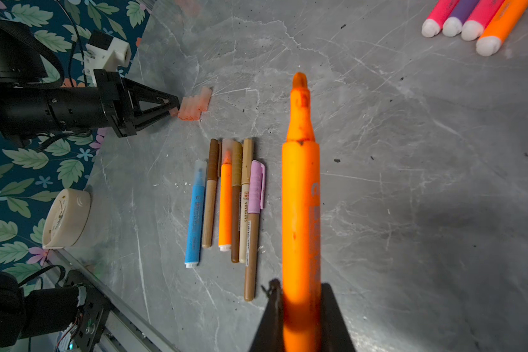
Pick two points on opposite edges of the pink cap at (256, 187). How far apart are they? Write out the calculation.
Physical span ≈ 5.5 cm
Opposite edges: (255, 213), (258, 161)
Span in pixels = √((258 − 255)² + (213 − 161)²) = 52 px
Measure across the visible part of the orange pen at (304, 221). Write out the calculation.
Physical span ≈ 1.3 cm
Opposite edges: (282, 221), (320, 221)
Span in pixels = 320 − 282 = 38 px
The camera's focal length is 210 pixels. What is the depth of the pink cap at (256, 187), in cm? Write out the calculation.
Depth = focal length × physical span / span in pixels = 210 × 5.5 / 52 = 22.2 cm
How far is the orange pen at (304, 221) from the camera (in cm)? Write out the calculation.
Depth = focal length × physical span / span in pixels = 210 × 1.3 / 38 = 7.2 cm
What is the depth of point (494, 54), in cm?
16.1
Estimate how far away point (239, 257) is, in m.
0.23
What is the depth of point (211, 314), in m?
0.24
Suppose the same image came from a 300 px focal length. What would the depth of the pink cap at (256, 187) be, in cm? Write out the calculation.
Depth = focal length × physical span / span in pixels = 300 × 5.5 / 52 = 31.7 cm
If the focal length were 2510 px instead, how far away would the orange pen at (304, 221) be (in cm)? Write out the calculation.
Depth = focal length × physical span / span in pixels = 2510 × 1.3 / 38 = 85.9 cm
